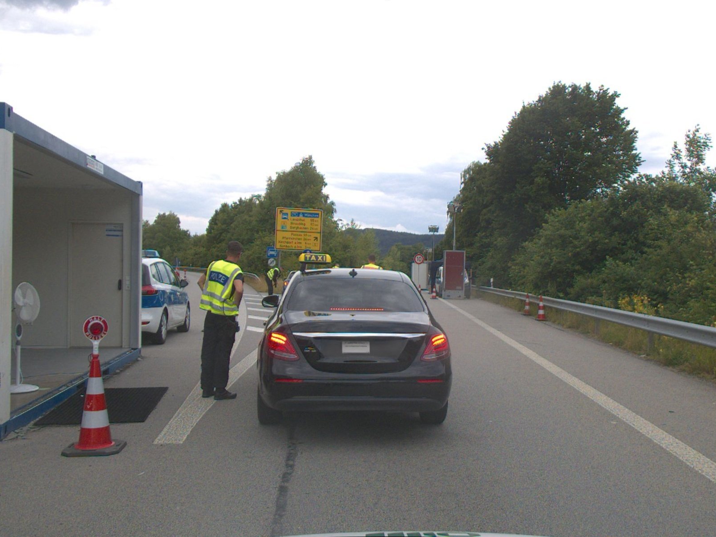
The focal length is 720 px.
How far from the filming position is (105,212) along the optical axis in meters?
12.2

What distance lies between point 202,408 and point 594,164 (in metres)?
37.6

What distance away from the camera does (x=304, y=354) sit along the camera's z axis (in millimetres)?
6172

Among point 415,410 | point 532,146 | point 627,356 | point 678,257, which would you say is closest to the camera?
point 415,410

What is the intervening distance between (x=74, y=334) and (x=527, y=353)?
793cm

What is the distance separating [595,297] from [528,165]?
872 inches

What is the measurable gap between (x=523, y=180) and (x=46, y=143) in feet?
120

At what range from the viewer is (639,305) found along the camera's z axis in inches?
673

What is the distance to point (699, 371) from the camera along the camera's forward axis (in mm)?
11191

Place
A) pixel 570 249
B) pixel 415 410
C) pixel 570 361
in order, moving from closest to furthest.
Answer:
pixel 415 410, pixel 570 361, pixel 570 249

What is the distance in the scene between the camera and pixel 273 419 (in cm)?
634

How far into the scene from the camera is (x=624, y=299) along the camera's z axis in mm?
17698

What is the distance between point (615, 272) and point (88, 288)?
14.2 metres

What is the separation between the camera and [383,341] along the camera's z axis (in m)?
6.29

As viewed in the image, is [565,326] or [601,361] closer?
[601,361]

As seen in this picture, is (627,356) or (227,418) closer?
(227,418)

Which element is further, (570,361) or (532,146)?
(532,146)

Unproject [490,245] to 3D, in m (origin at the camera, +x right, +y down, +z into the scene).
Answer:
(10.62, -1.73, 57.50)

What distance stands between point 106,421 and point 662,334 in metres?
10.8

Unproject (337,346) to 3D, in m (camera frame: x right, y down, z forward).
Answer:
(-0.18, 0.64, 6.24)

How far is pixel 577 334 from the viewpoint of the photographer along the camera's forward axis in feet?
58.3

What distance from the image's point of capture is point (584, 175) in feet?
131

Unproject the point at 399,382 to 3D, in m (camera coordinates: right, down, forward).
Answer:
(0.35, 0.92, 6.13)
